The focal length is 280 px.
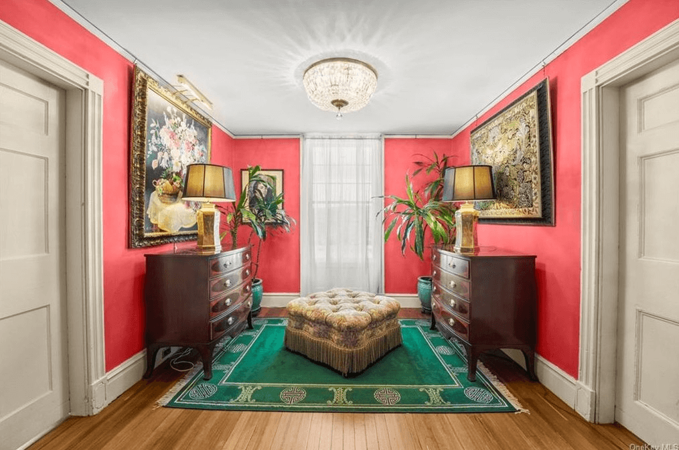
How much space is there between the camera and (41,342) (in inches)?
65.9

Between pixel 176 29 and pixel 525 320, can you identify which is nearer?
pixel 176 29

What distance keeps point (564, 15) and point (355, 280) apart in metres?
3.41

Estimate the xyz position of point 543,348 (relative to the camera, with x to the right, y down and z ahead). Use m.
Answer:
(1.61, 0.98, 2.21)

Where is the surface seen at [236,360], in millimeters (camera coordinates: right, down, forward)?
(-931, 1229, 2535)

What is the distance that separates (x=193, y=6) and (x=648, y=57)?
2.53 meters

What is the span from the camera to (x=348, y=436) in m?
1.65

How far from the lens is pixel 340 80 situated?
2.21 m

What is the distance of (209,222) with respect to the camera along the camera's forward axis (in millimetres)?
2463

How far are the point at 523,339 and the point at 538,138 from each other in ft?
5.25

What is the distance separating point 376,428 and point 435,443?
34 cm

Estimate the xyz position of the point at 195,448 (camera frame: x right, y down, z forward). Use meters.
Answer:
(-0.80, 1.24, 1.55)

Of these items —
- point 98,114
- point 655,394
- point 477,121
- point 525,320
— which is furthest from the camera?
point 477,121

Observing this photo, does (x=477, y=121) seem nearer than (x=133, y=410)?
No

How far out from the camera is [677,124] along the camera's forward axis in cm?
146

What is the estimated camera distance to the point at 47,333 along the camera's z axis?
171cm

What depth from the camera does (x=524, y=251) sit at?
248cm

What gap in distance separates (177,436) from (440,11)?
2982 mm

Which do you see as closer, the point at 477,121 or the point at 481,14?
the point at 481,14

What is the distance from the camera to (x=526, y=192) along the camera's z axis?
7.88 feet

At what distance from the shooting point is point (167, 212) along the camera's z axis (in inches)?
101

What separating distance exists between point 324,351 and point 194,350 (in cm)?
130

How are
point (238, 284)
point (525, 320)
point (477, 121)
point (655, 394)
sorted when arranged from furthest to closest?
1. point (477, 121)
2. point (238, 284)
3. point (525, 320)
4. point (655, 394)
